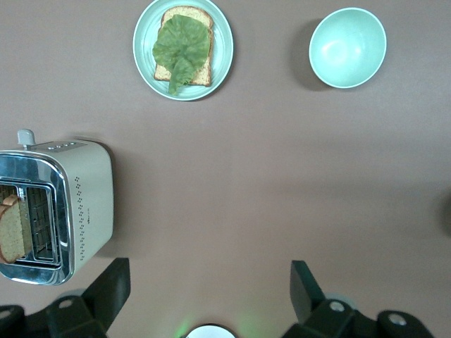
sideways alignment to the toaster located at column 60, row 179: 0.268 meters to the left
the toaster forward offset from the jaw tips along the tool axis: 0.288 meters
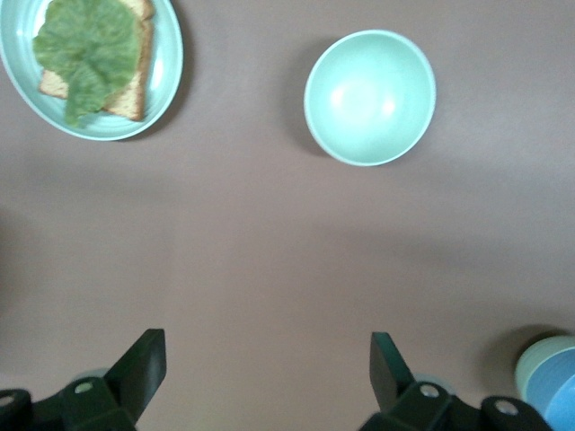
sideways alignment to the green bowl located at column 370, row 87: 0.102 meters to the right
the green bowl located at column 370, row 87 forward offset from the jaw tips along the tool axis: 0.255 meters
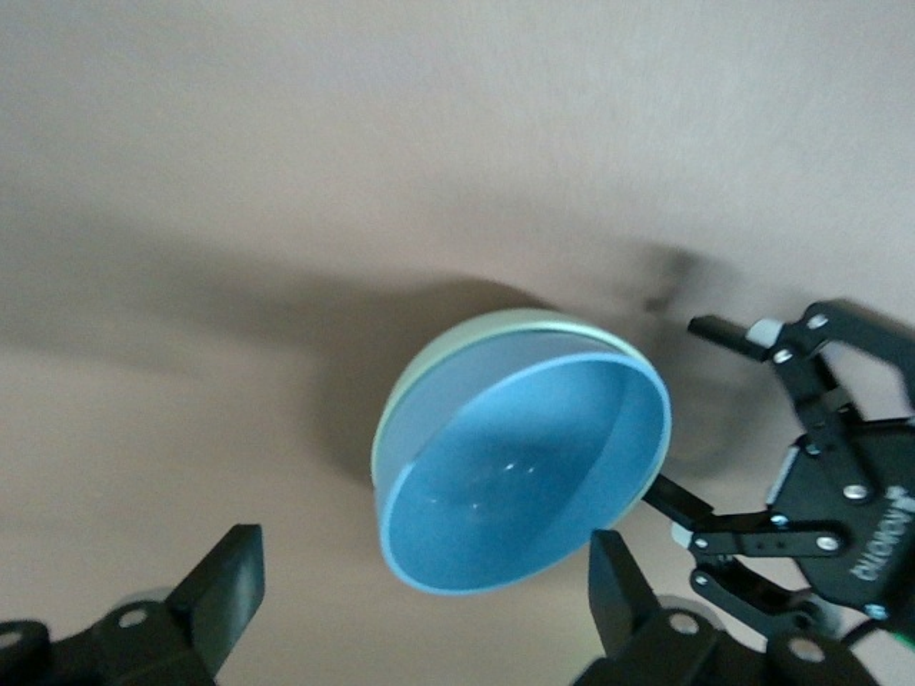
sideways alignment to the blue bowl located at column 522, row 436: 0.040 meters to the right
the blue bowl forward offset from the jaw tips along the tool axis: 0.110 meters
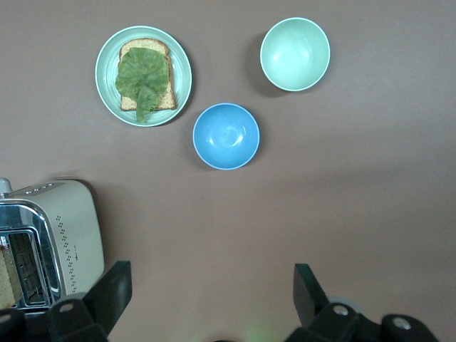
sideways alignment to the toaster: 0.301 meters to the left
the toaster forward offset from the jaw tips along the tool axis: 0.304 meters
